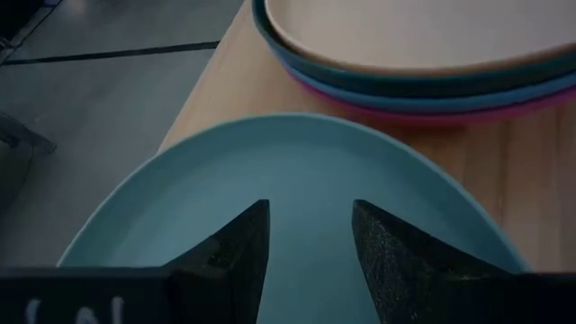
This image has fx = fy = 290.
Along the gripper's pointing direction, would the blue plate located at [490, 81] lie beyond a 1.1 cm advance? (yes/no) Yes
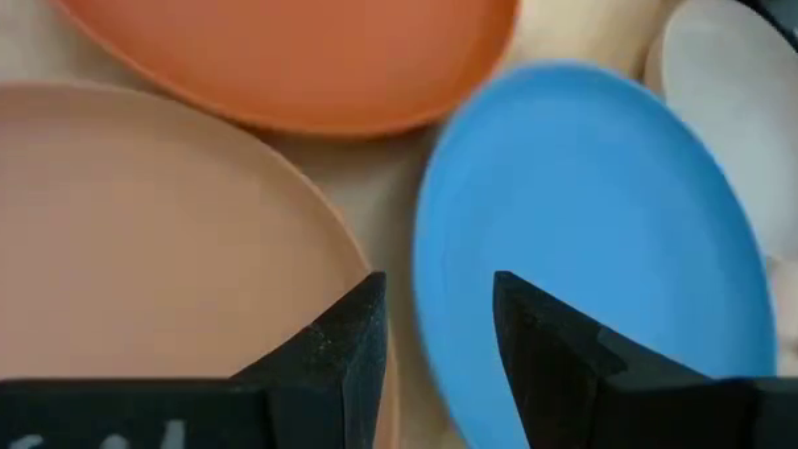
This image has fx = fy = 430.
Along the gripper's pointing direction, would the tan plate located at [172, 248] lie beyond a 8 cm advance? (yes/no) No
